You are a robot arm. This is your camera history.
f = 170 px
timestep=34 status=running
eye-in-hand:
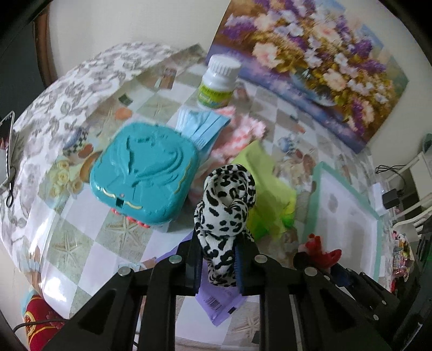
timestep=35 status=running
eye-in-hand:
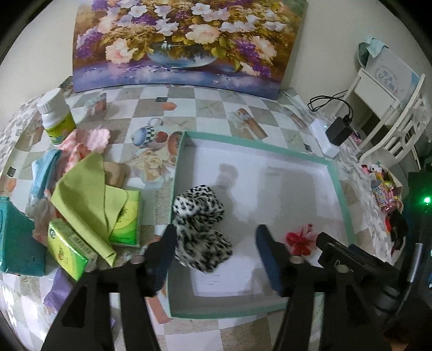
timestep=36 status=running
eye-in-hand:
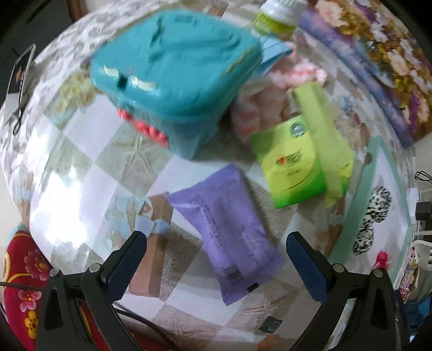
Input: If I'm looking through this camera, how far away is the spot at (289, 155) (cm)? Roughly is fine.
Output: 11cm.
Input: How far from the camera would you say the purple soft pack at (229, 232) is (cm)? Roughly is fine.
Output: 11cm.
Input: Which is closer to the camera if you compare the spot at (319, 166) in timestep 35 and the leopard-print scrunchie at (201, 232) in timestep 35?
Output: The leopard-print scrunchie at (201, 232) in timestep 35.
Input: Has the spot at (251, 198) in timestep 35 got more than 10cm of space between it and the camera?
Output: Yes.
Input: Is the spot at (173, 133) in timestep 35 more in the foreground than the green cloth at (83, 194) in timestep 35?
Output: No.
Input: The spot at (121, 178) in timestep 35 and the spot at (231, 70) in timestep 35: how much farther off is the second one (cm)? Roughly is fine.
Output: 15cm.
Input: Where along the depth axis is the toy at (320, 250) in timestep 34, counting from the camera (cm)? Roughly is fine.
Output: 13cm.
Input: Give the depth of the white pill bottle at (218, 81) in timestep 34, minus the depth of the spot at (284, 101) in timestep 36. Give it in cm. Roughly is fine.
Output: 10cm.
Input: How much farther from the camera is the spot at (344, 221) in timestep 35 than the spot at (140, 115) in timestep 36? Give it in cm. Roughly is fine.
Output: 16cm.
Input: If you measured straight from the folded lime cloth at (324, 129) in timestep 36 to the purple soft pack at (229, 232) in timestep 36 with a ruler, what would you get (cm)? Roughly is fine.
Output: 12cm.
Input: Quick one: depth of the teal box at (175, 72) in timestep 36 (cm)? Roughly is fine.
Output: 5cm.
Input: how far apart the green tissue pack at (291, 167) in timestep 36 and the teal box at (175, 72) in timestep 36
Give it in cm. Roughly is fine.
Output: 10cm.
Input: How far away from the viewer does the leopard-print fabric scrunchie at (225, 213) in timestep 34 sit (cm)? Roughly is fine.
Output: 9cm.
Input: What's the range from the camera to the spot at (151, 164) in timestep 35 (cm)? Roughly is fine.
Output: 23cm.
